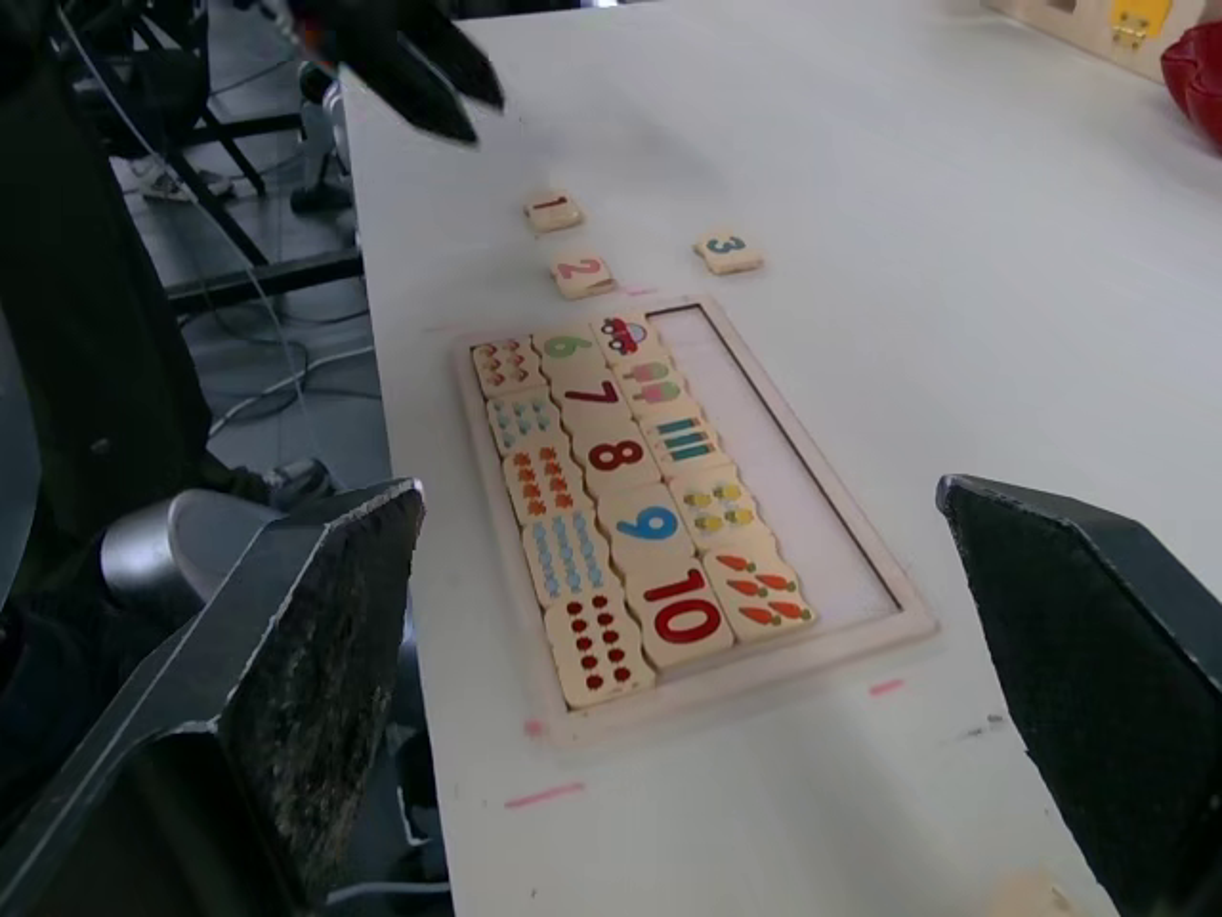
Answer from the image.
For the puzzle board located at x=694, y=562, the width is 128 mm.
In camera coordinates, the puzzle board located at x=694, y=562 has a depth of 255 mm.
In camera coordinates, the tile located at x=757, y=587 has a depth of 246 mm.
